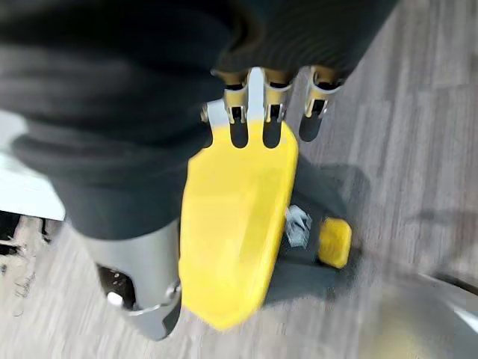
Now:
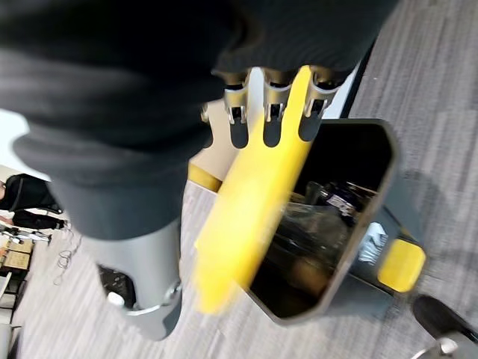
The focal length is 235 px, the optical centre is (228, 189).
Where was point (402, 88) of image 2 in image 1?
hidden
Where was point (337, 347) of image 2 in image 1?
[291, 333]
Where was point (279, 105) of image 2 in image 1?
on the gripper
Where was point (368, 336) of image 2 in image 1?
[316, 318]
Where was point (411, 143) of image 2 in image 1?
[338, 136]
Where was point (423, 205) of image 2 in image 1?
[352, 192]
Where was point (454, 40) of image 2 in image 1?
hidden
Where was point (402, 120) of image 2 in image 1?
[330, 115]
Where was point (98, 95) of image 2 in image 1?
on the gripper
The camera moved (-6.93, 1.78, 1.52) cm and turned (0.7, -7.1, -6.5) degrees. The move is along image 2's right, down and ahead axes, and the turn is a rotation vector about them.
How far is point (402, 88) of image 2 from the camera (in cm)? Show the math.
Match in image 1: hidden, so can't triangulate
Depth by eye ≈ 71.4 cm
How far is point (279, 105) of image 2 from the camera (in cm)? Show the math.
Match in image 1: it moves with the camera, so can't triangulate
Depth by eye ≈ 13.5 cm
